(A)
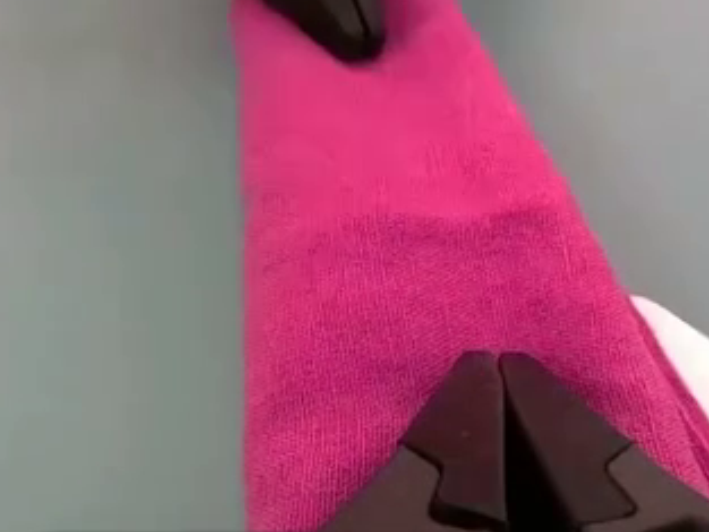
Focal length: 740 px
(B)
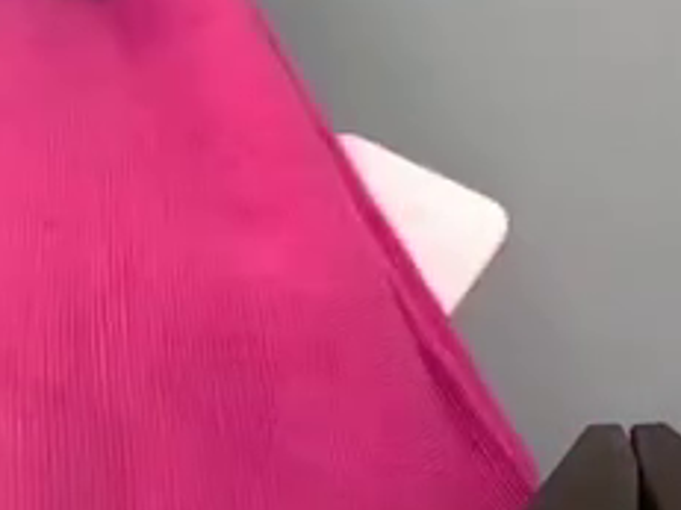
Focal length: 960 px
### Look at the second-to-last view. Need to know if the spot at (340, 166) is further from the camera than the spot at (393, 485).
Yes

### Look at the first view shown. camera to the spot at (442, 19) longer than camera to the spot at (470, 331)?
Yes

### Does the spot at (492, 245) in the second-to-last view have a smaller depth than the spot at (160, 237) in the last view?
Yes

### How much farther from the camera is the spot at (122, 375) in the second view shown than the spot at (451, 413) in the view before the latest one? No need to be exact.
6 centimetres

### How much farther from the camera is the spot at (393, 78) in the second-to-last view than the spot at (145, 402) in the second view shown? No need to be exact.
2 centimetres

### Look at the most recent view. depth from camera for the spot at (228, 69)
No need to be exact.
16 centimetres

